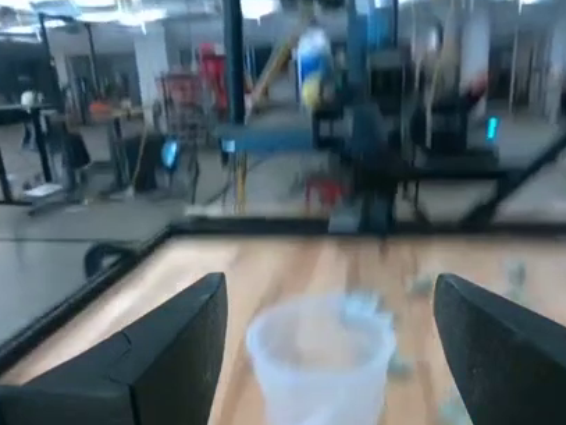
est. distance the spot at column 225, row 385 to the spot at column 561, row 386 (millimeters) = 308
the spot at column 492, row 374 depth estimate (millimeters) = 80
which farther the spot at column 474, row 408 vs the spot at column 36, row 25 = spot at column 36, row 25
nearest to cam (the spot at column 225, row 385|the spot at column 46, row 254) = spot at column 225, row 385
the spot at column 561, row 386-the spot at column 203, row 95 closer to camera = spot at column 561, row 386
